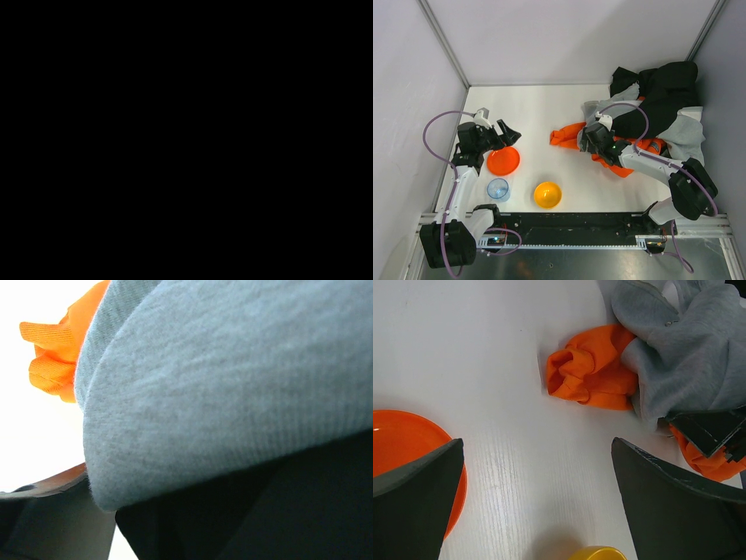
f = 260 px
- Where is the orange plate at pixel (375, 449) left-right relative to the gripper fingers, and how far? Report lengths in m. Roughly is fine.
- To be in line with the orange plate at pixel (375, 449), the fingertips should slide 0.15 m to the left.
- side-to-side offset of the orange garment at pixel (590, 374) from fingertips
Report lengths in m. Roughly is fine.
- Relative to the jaws, the side-to-side position of the orange garment at pixel (590, 374) is 0.08 m to the right.
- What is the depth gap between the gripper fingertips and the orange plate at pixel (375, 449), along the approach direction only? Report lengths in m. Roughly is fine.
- Projected onto the approach axis, the distance from the fingertips to the orange plate at pixel (375, 449) comes to 0.04 m.
